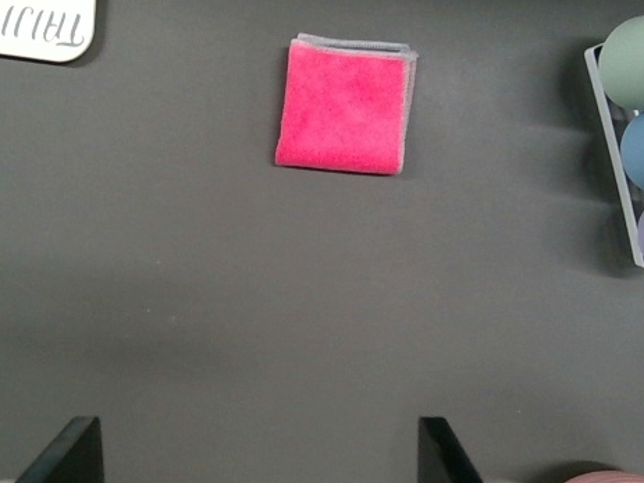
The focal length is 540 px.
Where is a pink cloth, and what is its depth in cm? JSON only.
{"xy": [345, 106], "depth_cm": 50.1}
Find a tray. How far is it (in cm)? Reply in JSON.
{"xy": [18, 9], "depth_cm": 50.7}
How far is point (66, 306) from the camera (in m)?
0.557
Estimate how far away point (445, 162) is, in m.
0.526
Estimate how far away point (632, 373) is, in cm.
55.8
